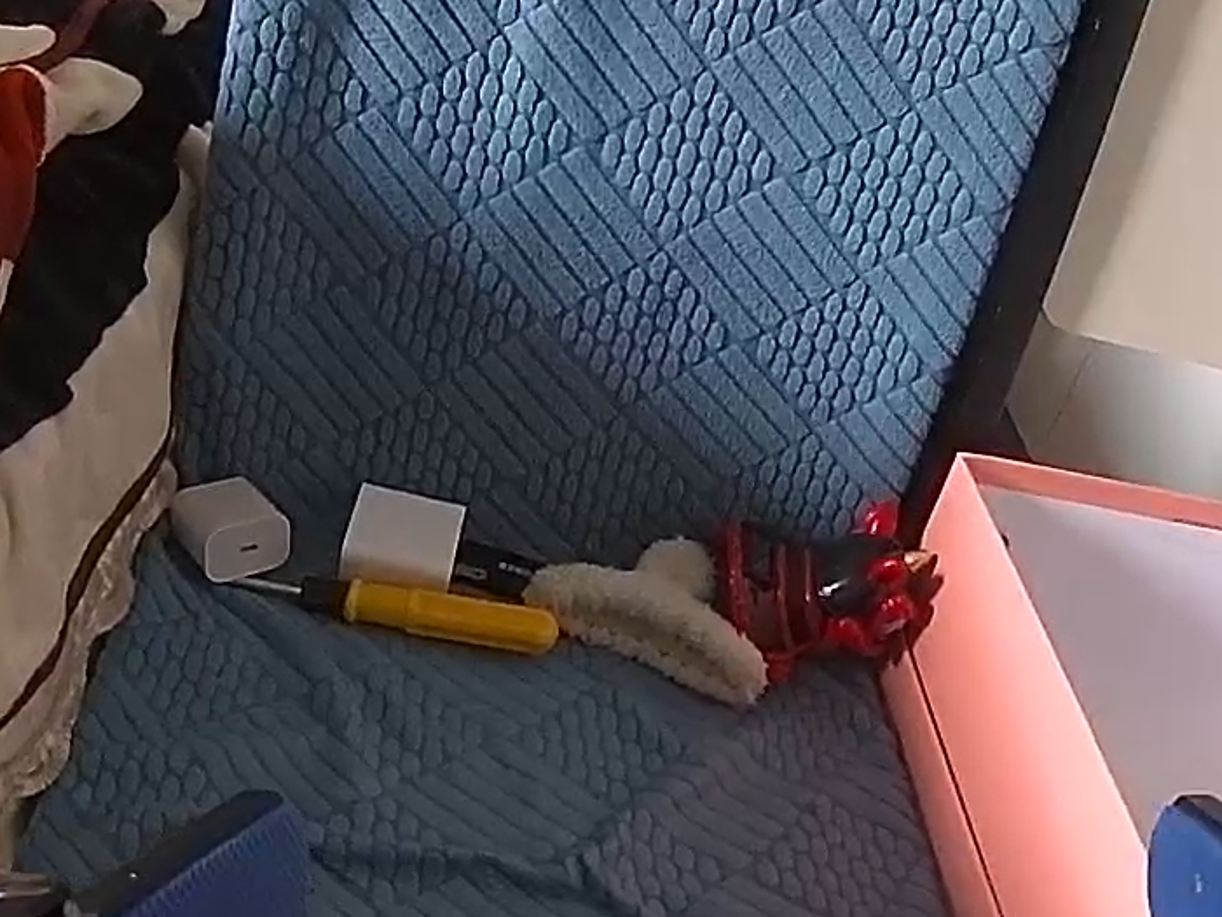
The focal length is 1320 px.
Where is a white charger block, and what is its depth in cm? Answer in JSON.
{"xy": [398, 535], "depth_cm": 60.9}
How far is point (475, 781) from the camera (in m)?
0.530
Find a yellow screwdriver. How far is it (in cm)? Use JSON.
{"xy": [428, 613], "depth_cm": 58.5}
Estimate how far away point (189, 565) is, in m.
0.573
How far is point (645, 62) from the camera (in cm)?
54.6
